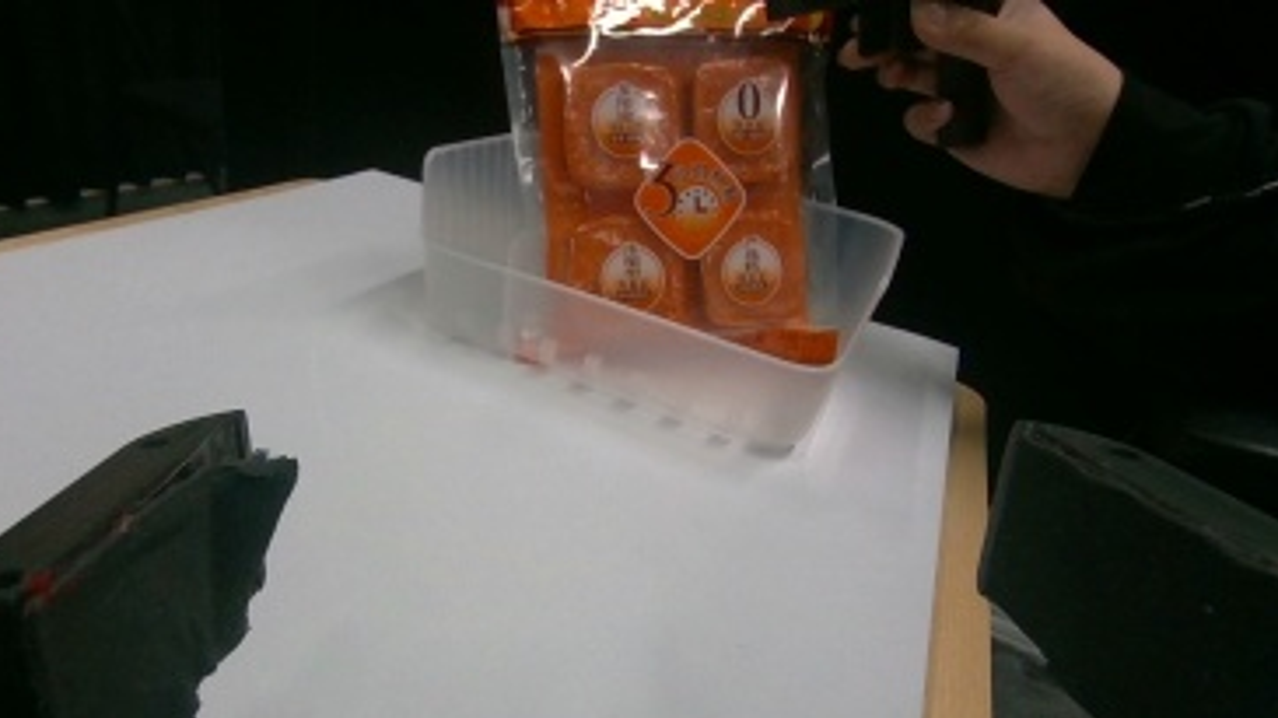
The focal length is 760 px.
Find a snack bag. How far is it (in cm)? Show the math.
Pixel: (667, 89)
Edge pixels: (526, 185), (827, 178)
Apparent size = √((827 - 526)² + (185 - 178)²) = 301 px
True size ≈ 16.2 cm
Depth = focal length · true size / apparent size = 760 · 16.2 / 301 = 40.9 cm
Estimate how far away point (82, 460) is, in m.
0.29
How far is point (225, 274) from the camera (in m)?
0.45
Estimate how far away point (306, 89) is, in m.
1.44
